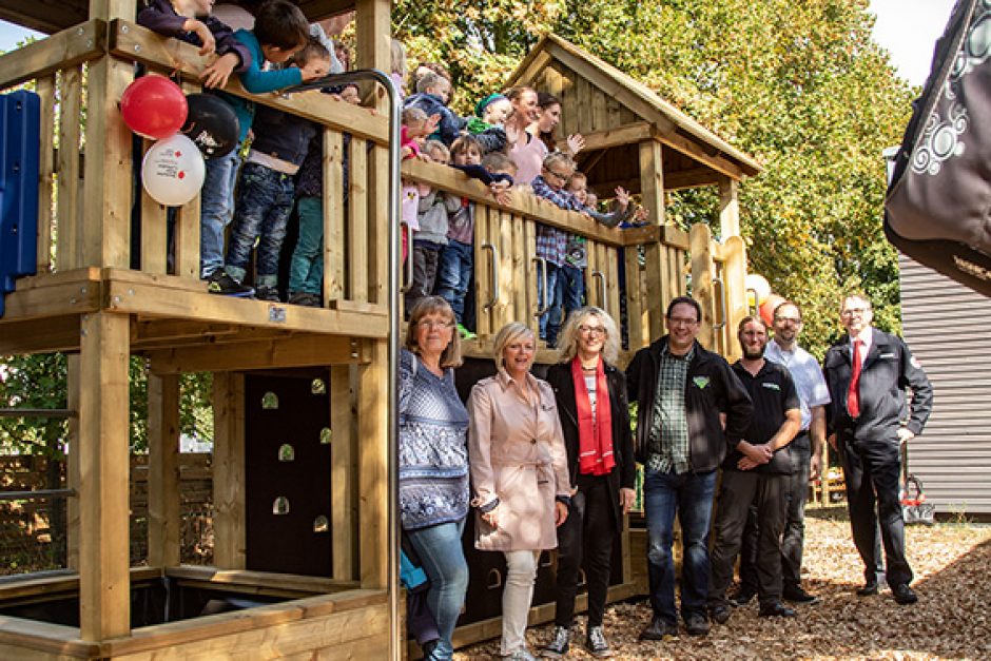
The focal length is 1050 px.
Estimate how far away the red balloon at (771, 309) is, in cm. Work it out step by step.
Edges: (780, 295), (764, 323)
True span: about 33.2 cm
Span in pixels = sqrt((780 - 764)^2 + (323 - 295)^2) = 32 px
Distance from the camera = focal length * true span / span in pixels = 1050 * 33.2 / 32 = 1089.4 cm
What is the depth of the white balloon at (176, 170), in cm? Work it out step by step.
Edges: (176, 133), (176, 207)
True span: about 30.1 cm
Span in pixels = 207 - 133 = 74 px
Distance from the camera = focal length * true span / span in pixels = 1050 * 30.1 / 74 = 427.1 cm
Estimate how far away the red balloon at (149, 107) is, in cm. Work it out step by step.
Edges: (119, 107), (188, 107)
True span: about 27.0 cm
Span in pixels = 188 - 119 = 69 px
Distance from the camera = focal length * true span / span in pixels = 1050 * 27.0 / 69 = 410.9 cm
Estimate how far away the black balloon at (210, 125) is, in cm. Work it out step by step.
Edges: (210, 92), (210, 159)
True span: about 28.0 cm
Span in pixels = 159 - 92 = 67 px
Distance from the camera = focal length * true span / span in pixels = 1050 * 28.0 / 67 = 438.8 cm
